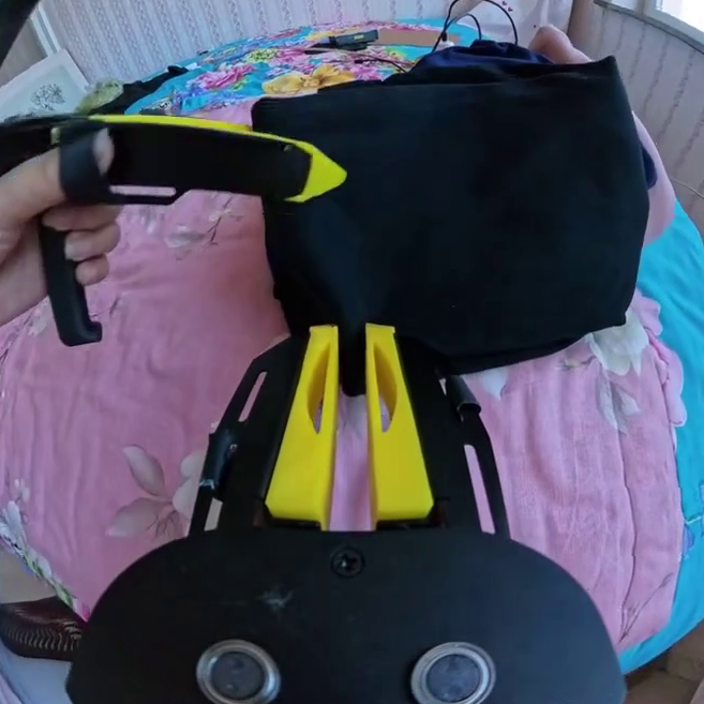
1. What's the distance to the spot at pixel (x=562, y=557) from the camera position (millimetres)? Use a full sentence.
The range from the camera to the spot at pixel (x=562, y=557) is 153 mm.
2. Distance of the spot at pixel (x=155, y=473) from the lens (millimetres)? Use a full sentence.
Relative to the camera, the spot at pixel (x=155, y=473) sits at a depth of 211 mm.
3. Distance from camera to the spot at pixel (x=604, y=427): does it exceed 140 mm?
yes
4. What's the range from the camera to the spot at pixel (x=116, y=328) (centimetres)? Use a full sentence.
The spot at pixel (x=116, y=328) lies at roughly 27.1 cm from the camera.
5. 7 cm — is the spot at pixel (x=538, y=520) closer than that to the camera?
no
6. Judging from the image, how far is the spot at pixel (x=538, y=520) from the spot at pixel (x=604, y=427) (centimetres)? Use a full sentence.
The actual distance between the spot at pixel (x=538, y=520) and the spot at pixel (x=604, y=427) is close to 9.3 cm.
